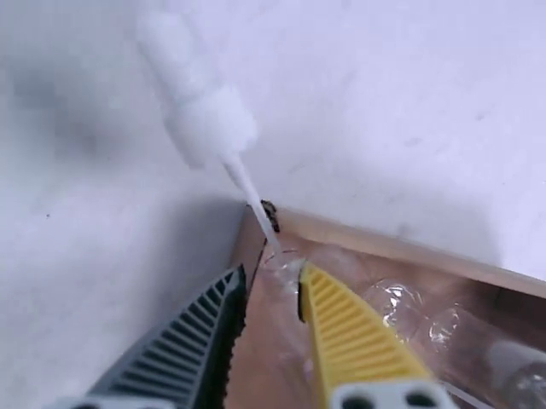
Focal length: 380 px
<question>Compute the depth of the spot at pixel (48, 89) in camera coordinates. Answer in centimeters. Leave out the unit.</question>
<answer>14.4</answer>
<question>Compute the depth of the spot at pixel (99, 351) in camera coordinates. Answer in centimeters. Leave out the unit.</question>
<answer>16.3</answer>
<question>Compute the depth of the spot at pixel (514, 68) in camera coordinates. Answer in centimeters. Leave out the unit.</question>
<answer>20.7</answer>
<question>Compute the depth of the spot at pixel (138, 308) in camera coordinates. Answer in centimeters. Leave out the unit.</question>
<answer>16.5</answer>
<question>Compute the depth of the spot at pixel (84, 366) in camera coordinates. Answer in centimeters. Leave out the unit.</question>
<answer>16.2</answer>
